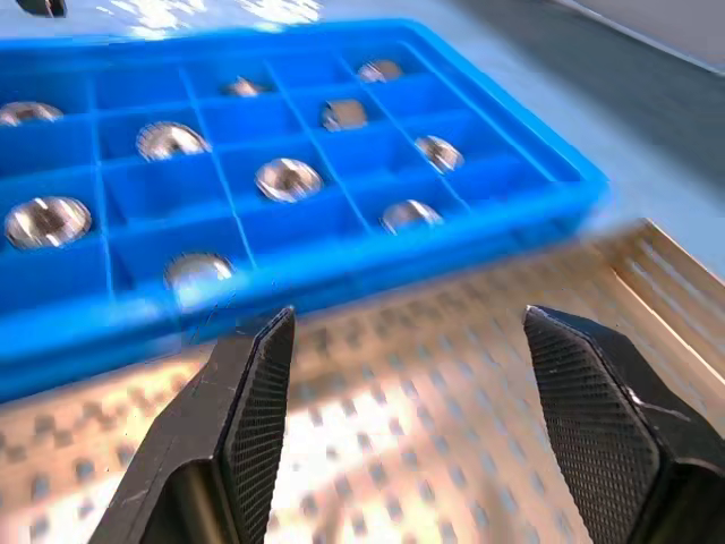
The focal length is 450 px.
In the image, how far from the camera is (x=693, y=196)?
12.33 inches

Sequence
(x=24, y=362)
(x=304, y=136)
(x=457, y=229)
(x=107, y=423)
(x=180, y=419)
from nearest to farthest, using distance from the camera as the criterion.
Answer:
(x=180, y=419) → (x=24, y=362) → (x=107, y=423) → (x=457, y=229) → (x=304, y=136)

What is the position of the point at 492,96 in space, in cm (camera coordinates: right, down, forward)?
(8.4, -10.6, 27.1)

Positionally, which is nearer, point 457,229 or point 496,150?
point 457,229

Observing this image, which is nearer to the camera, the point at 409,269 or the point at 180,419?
the point at 180,419

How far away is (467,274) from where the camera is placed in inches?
9.29

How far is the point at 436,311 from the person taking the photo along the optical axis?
22.3cm

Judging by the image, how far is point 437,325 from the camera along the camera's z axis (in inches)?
8.59

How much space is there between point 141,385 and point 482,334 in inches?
6.03

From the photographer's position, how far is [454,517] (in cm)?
16.6

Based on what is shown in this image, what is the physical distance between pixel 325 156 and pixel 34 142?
0.158 meters

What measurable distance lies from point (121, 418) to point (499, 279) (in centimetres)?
18.6

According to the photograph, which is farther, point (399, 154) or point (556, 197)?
point (399, 154)

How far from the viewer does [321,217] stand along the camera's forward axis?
0.762 feet

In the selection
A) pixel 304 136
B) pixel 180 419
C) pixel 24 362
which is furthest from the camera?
pixel 304 136

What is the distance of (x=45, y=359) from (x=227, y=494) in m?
0.111

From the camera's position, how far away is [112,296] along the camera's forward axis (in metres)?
0.175

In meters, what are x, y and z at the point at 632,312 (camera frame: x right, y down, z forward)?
(0.150, 0.022, 0.238)

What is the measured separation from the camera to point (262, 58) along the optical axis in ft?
1.005

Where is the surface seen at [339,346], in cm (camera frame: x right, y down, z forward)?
(-0.7, 3.5, 20.6)

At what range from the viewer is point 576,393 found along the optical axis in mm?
80

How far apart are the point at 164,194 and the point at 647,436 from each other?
0.778ft

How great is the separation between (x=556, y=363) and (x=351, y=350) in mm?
125
